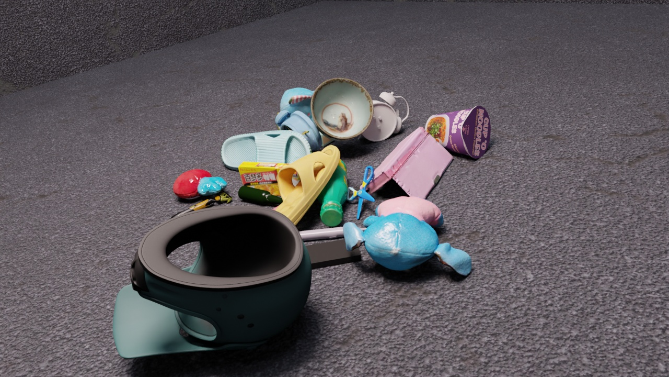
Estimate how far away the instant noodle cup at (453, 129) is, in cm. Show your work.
Opposite edges: (424, 128), (490, 128)
Physical size parallel to the image plane ≈ 15.8 cm
Apparent size = 490 − 424 = 66 px
Focal length ≈ 480 px
Distance = focal length × physical size ÷ apparent size = 480 × 15.8 ÷ 66 = 114.9 cm
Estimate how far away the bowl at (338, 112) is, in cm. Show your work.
Opposite edges: (310, 107), (373, 107)
Physical size parallel to the image plane ≈ 15.8 cm
Apparent size = 373 − 310 = 63 px
Distance = focal length × physical size ÷ apparent size = 480 × 15.8 ÷ 63 = 120.4 cm
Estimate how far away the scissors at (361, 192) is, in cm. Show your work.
Opposite edges: (370, 165), (357, 219)
Physical size parallel to the image plane ≈ 11.5 cm
Apparent size = √((370 − 357)² + (219 − 165)²) = 56 px
Distance = focal length × physical size ÷ apparent size = 480 × 11.5 ÷ 56 = 98.6 cm
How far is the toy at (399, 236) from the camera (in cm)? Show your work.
Opposite edges: (345, 245), (469, 255)
Physical size parallel to the image plane ≈ 21.9 cm
Apparent size = √((469 − 345)² + (255 − 245)²) = 124 px
Distance = focal length × physical size ÷ apparent size = 480 × 21.9 ÷ 124 = 84.8 cm
